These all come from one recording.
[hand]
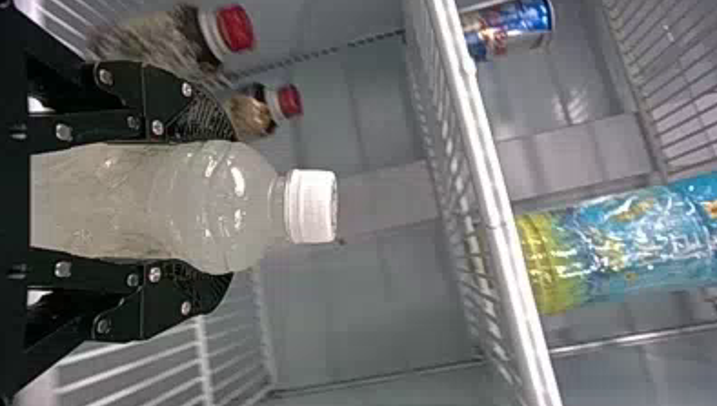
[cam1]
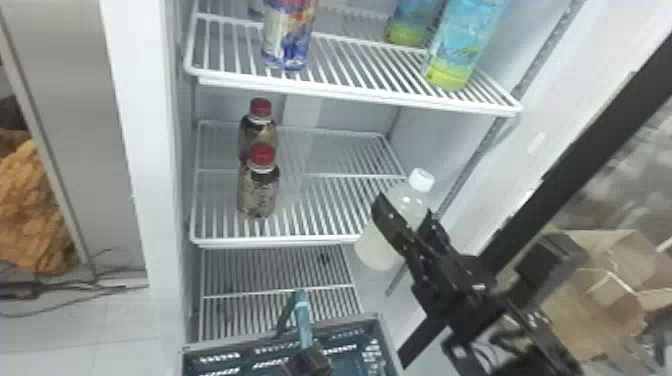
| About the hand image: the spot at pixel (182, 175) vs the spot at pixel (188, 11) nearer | spot at pixel (182, 175) |
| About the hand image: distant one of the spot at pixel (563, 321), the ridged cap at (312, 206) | spot at pixel (563, 321) |
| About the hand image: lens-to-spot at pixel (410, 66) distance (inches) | 22.5 |
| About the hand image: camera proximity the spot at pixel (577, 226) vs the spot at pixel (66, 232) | spot at pixel (66, 232) |
